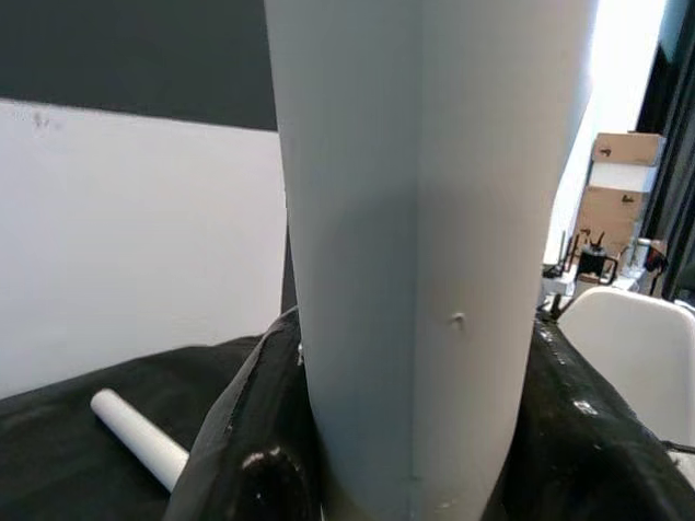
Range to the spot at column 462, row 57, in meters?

0.051m

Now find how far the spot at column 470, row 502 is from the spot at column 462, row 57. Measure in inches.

2.3in

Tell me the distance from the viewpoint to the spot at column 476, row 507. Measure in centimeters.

6.1cm

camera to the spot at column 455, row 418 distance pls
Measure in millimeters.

55mm

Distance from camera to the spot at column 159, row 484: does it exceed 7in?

yes

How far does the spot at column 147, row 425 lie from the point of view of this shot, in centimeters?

47.5cm

